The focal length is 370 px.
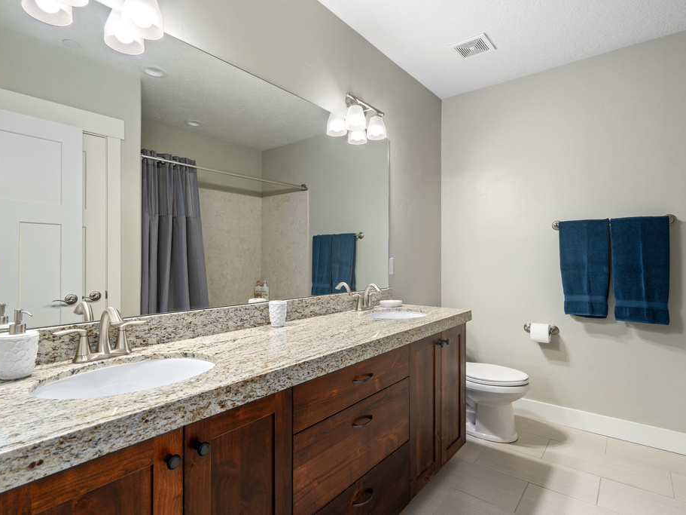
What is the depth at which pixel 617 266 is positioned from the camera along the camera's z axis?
230 centimetres

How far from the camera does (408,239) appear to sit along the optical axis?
2.72 m

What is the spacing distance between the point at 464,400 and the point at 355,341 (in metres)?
1.17

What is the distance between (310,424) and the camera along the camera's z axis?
3.54ft

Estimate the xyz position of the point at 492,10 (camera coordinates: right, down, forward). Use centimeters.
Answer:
(84, -138, 203)

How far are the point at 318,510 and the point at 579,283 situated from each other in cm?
222

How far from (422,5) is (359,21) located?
0.37m

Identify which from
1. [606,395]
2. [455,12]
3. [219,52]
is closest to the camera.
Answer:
[219,52]

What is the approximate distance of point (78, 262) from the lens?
1123 millimetres

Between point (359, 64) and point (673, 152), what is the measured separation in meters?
2.00

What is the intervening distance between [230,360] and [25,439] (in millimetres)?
487

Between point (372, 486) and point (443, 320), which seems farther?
point (443, 320)

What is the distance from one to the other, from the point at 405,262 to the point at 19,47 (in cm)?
222

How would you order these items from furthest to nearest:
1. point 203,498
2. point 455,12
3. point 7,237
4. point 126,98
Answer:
point 455,12
point 126,98
point 7,237
point 203,498

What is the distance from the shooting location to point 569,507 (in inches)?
66.5

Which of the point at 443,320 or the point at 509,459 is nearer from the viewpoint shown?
the point at 443,320

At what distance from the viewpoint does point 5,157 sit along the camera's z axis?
3.21ft

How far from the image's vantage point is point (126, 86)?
4.08ft

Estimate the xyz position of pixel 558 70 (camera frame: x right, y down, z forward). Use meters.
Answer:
(1.56, -1.35, 2.61)

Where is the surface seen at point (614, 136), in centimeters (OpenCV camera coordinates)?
(180, -81, 239)

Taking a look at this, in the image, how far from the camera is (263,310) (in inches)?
64.7

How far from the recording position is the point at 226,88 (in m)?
1.55

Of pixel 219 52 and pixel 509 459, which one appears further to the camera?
pixel 509 459
